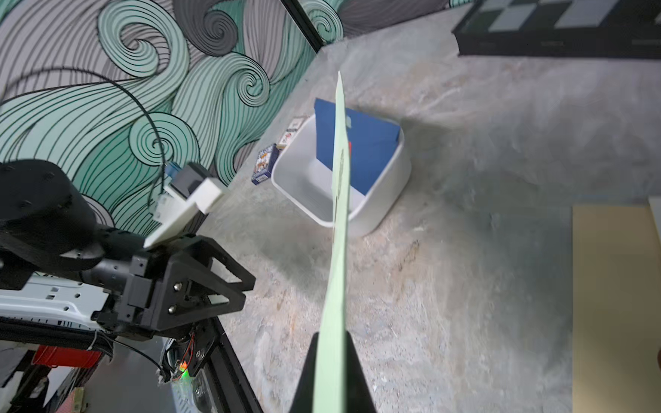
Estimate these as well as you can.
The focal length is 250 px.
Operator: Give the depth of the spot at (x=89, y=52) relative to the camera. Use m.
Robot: Around 0.515 m.
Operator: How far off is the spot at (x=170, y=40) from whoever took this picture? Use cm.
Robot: About 59.3 cm from the camera.
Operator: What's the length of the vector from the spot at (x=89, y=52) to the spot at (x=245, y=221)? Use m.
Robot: It comes to 0.464 m.
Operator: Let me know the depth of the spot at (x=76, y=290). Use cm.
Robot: Approximately 36.9 cm.
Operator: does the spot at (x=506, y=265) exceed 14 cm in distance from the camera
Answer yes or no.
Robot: yes
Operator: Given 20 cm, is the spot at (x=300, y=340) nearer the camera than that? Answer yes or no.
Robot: no
